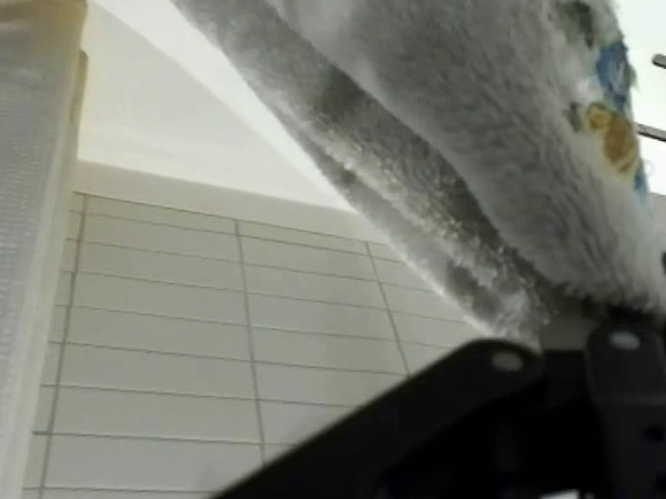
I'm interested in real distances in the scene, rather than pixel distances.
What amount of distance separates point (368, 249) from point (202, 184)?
11.75 inches

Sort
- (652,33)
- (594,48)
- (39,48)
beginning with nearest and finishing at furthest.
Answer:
(594,48) < (652,33) < (39,48)

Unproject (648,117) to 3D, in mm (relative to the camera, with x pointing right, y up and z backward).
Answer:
(394, 167, -1007)

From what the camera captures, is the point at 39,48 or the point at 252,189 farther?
the point at 252,189

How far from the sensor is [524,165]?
14.0 centimetres

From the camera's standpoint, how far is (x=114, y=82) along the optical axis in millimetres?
1370

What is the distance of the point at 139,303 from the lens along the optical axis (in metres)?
1.18

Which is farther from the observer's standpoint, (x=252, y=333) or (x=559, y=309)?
(x=252, y=333)

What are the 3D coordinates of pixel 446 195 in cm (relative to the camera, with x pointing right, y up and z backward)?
(2.1, 1.0, -15.5)

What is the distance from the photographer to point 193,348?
3.752 ft

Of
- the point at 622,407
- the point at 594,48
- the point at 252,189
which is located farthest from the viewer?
the point at 252,189

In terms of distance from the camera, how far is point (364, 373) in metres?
1.21

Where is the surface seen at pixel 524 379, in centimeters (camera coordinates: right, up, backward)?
(2.6, -1.8, -11.4)

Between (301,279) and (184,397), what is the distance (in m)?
0.33

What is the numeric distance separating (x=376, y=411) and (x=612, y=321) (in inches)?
2.00

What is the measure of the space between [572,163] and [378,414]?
58 millimetres

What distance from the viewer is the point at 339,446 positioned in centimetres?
10.3

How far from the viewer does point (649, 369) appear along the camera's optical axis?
0.12 m

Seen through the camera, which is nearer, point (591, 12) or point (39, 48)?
point (591, 12)

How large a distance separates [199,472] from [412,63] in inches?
35.54

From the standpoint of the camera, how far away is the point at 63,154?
98.8cm

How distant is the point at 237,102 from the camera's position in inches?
56.06

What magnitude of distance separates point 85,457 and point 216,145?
0.64 m
